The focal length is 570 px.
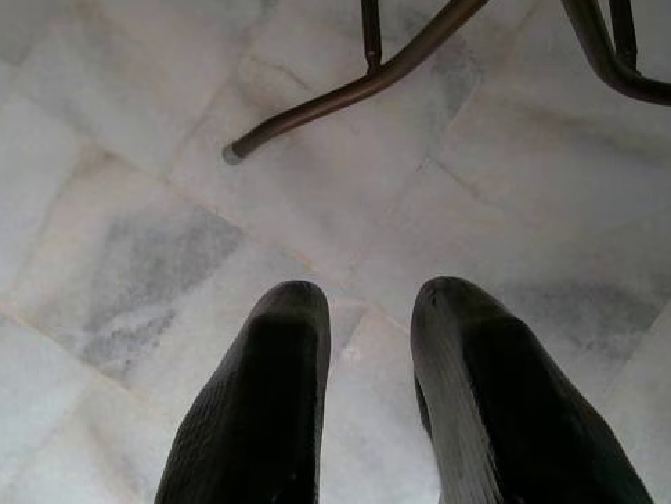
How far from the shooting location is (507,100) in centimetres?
68.4

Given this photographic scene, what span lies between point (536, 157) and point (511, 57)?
0.13 metres

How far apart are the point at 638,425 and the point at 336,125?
0.49 m

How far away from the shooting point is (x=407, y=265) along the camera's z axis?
0.67 meters

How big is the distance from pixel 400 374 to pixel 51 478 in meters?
0.45

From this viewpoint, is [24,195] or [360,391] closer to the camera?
[360,391]

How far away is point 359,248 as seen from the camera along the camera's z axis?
68.1 centimetres

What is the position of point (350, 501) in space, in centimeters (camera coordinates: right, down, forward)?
(1.7, 28.6, 63.4)

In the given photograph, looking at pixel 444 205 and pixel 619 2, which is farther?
pixel 444 205

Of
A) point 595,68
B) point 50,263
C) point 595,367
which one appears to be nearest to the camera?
point 595,68

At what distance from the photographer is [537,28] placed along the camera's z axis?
2.266 feet

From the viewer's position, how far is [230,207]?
0.71m

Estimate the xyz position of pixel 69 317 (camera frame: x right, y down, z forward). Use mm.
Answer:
(-343, 85, 716)

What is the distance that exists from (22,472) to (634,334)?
76.0 centimetres

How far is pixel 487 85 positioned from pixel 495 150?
0.271 ft

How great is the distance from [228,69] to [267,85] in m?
0.06

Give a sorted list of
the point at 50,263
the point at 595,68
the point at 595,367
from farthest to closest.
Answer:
the point at 50,263, the point at 595,367, the point at 595,68

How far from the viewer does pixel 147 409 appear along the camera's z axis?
68.6cm

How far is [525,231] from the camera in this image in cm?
66.2

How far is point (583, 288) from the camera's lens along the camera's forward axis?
2.125ft

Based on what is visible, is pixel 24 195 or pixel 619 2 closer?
pixel 619 2

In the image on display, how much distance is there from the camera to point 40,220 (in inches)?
29.25

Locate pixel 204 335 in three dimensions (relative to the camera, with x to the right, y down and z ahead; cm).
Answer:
(-16.3, 10.4, 69.0)
